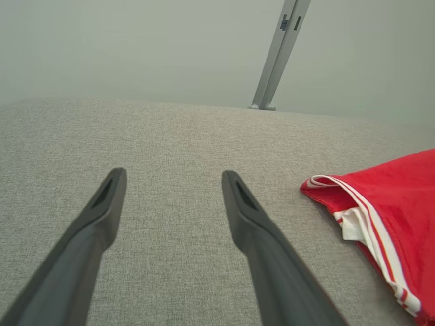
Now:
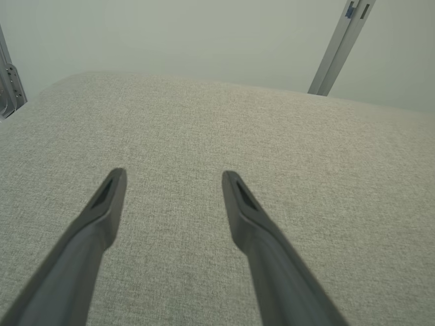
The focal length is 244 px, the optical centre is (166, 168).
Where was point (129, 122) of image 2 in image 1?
[65, 165]
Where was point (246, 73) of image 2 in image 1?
[193, 86]
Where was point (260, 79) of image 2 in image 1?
[207, 91]
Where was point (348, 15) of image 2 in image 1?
[283, 27]
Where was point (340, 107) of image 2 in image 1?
[279, 125]
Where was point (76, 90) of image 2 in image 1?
[5, 127]
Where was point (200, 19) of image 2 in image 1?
[142, 36]
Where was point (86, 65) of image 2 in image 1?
[25, 86]
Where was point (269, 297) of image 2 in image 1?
on the gripper
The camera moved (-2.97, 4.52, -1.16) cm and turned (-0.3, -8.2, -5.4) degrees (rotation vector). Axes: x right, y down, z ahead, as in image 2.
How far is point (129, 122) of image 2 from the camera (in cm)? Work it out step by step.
Same point in image 1: (65, 165)
Lens distortion: small
Corrected for the turn = (65, 165) rotated by (0.3, 8.2, 5.4) degrees = (105, 156)
Disparity in y = 156 - 122 = 34 px
Pixels from centre = 156 - 168 = -12 px
Depth = (focal length * move down - pixels from centre * move ahead) / disparity = (244 * 4.52 - (-12) * (-1.16)) / 34 = (1102.88 - 13.92) / 34 = 1088.96 / 34 = 32.0 cm
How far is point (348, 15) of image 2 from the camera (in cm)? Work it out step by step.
Same point in image 1: (283, 27)
Lens distortion: too large to triangulate
Depth by eye: about 57.3 cm
